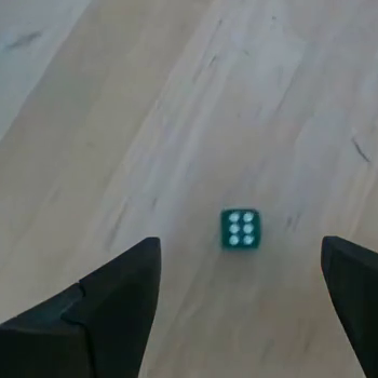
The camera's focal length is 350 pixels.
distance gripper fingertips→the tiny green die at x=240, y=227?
1.4cm.
